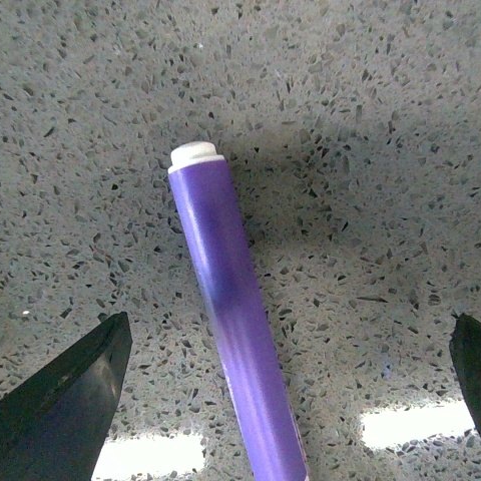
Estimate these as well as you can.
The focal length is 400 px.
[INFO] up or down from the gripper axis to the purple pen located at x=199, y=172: up
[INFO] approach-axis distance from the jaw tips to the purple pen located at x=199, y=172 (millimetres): 16
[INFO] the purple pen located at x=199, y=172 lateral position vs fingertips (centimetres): left 2.1
